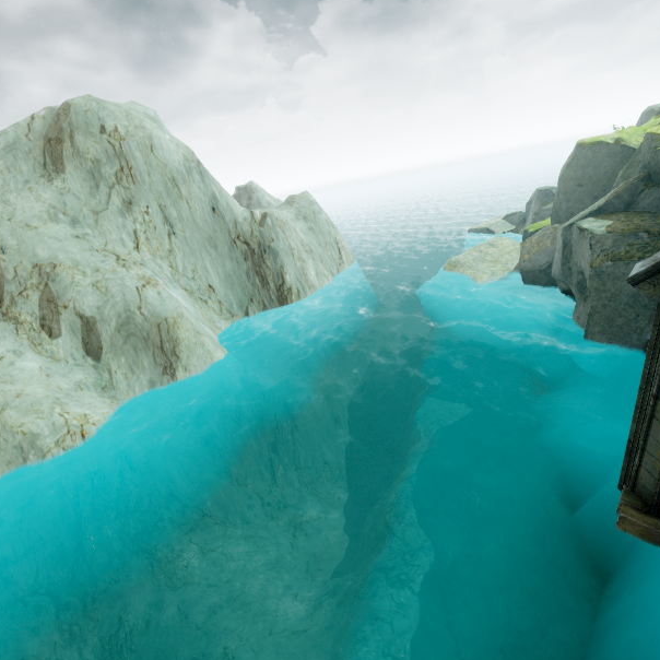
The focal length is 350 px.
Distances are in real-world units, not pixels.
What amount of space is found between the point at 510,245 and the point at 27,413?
28182 millimetres

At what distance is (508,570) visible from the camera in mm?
10103

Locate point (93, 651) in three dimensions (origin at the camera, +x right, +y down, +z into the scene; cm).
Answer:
(-779, 1059, 1127)

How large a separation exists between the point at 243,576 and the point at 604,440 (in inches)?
533

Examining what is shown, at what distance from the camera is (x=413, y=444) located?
16530 millimetres

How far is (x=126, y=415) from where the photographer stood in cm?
1468

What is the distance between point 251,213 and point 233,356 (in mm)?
10309

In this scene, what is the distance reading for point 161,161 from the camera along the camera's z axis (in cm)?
2035

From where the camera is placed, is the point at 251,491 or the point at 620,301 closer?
the point at 620,301

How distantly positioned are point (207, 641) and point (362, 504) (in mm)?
9369

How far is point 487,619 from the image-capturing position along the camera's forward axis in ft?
30.0

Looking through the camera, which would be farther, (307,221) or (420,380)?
(307,221)

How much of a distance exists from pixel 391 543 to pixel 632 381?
9907mm

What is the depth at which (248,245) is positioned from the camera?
2299 centimetres

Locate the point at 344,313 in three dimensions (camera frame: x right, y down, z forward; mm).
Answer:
(1140, -1318, 27505)

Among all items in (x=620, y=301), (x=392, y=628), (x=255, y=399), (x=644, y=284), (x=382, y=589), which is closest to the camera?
(x=644, y=284)

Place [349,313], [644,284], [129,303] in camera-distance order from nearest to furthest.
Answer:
1. [644,284]
2. [129,303]
3. [349,313]

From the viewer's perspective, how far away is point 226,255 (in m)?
22.5

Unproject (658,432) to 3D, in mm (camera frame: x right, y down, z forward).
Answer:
(5901, 1841, 6368)

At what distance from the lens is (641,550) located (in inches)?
330

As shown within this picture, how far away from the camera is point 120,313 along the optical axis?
15.9 metres

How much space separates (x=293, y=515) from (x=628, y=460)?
14.4 m

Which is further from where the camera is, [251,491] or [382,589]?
[251,491]
